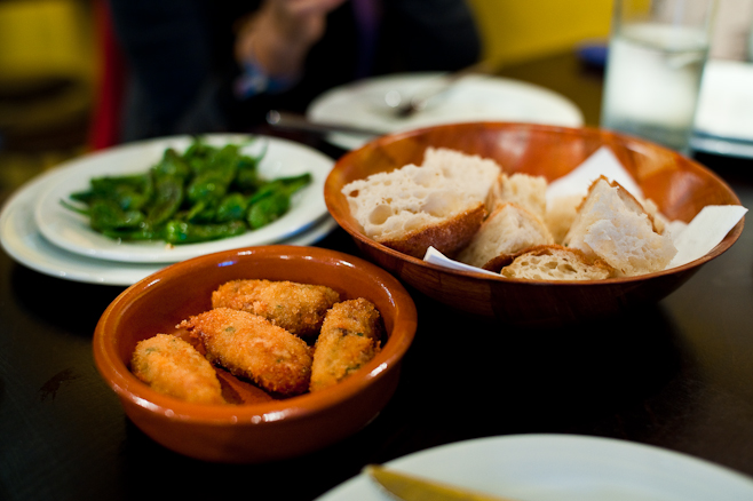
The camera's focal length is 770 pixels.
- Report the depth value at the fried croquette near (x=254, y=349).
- approximately 14.0 inches
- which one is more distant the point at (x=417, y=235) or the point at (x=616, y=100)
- the point at (x=616, y=100)
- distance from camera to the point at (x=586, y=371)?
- approximately 14.7 inches
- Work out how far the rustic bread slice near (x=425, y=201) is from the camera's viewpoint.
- approximately 16.2 inches
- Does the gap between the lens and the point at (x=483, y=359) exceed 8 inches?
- yes
